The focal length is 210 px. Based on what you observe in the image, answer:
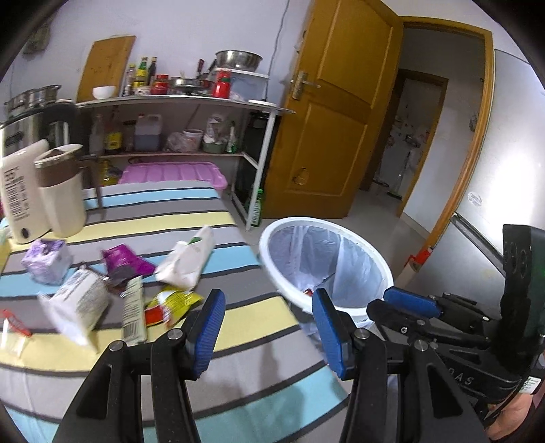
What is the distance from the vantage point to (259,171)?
3.498ft

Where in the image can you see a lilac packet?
(46,261)

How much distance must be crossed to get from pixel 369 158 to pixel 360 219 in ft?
2.070

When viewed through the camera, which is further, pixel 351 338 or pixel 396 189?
pixel 396 189

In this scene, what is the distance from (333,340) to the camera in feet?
0.254

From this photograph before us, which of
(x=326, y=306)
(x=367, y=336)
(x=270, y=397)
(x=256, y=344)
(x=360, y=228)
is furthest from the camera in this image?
(x=360, y=228)

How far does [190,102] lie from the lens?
0.799 meters

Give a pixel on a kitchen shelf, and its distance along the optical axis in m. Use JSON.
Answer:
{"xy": [184, 100], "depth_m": 0.731}

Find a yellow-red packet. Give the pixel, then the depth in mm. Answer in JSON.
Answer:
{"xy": [170, 303], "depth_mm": 176}

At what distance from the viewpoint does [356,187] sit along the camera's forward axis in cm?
160.9

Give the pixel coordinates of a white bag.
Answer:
(80, 307)

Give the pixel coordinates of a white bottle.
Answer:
[20, 191]

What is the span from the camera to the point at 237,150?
1.260m

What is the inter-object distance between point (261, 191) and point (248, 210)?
148mm

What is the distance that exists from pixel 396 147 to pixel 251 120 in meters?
2.749

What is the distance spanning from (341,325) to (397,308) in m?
0.084

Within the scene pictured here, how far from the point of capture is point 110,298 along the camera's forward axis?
0.182m

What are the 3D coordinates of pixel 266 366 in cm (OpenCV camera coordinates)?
(-0.4, 12.4, 17.6)

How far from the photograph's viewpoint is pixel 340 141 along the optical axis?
4.172 feet

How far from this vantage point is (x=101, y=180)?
92.2 centimetres

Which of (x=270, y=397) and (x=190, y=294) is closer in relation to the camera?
(x=270, y=397)

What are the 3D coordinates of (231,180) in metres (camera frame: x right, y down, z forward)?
(-0.289, -0.429, 1.491)

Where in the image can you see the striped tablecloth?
(211, 222)
